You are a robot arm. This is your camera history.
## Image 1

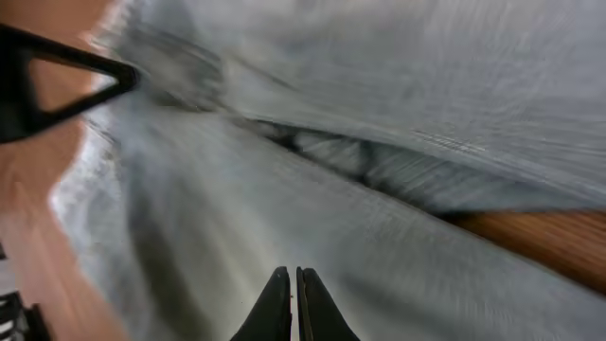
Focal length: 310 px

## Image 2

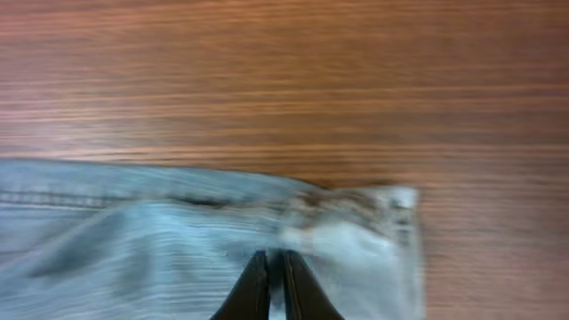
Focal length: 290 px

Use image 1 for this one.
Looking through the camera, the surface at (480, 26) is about 109 mm away.
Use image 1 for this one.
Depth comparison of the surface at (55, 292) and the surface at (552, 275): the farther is the surface at (55, 292).
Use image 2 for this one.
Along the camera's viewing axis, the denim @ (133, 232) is 122 mm out.
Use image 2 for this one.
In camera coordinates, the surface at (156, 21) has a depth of 132 mm.
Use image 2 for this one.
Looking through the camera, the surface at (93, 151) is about 128 mm away.
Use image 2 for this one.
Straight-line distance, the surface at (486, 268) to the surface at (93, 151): 180 mm.
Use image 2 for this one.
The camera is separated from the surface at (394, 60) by 130 mm.
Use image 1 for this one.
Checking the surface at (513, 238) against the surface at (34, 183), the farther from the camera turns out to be the surface at (34, 183).
